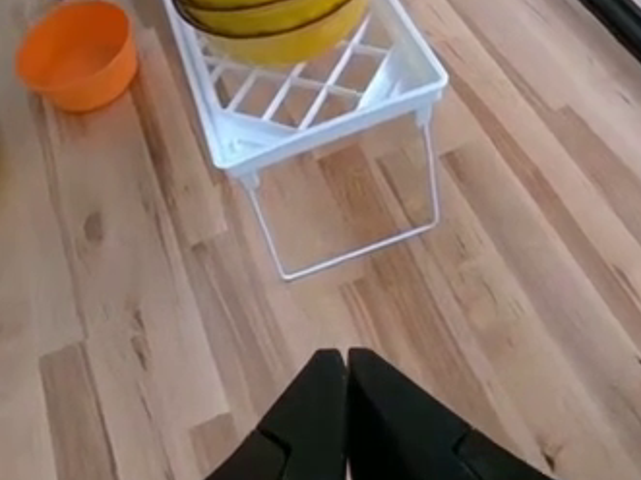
distant one of the spot at pixel (169, 93), the spot at pixel (339, 293): spot at pixel (169, 93)
line length the spot at pixel (194, 380) to the spot at pixel (430, 316) (centimeters): 18
measured depth of the spot at pixel (430, 316) (centimeters): 45
depth to the spot at pixel (308, 208) (centimeters): 51
